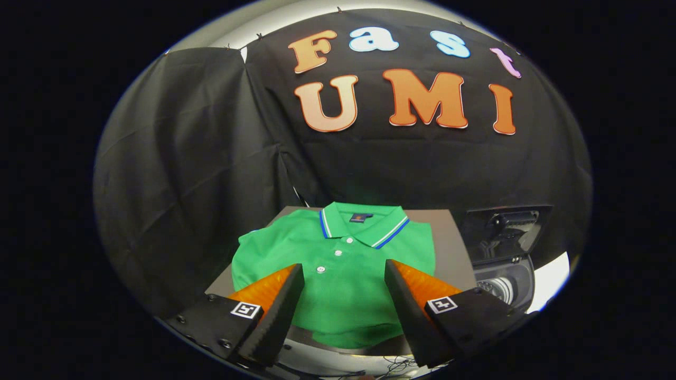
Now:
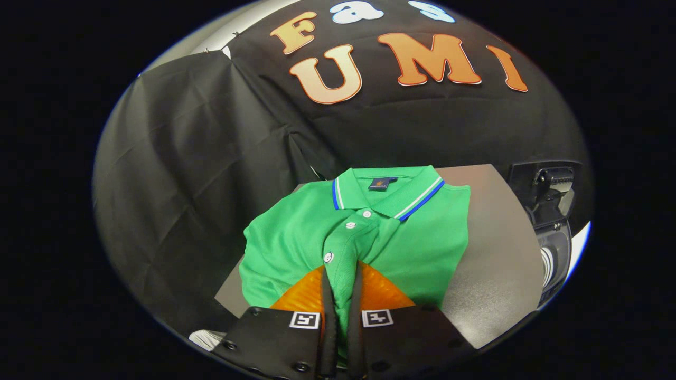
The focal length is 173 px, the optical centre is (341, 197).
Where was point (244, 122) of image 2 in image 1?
[242, 134]
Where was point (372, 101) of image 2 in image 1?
[361, 135]
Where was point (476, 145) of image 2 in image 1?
[450, 185]
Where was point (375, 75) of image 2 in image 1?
[370, 110]
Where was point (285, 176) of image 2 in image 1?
[269, 192]
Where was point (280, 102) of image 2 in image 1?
[278, 120]
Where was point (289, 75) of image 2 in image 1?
[292, 95]
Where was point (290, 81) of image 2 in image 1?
[292, 101]
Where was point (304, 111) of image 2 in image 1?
[298, 134]
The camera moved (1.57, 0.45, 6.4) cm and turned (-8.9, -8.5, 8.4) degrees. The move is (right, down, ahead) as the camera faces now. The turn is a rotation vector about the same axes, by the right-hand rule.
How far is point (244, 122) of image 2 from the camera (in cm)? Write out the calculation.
Match in image 1: (242, 134)
Lens distortion: too large to triangulate
Depth ≈ 69.3 cm
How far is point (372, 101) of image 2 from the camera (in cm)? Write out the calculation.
Match in image 1: (361, 135)
Lens distortion: too large to triangulate
Depth ≈ 65.1 cm
